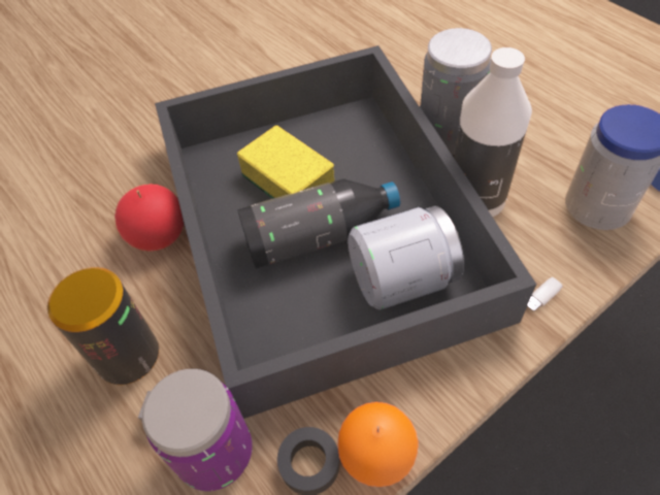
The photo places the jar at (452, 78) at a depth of 67 cm.
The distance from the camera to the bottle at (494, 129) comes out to 59 cm.
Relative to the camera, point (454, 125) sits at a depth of 72 cm.
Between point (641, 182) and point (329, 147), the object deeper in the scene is point (329, 147).
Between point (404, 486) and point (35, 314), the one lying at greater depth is point (35, 314).
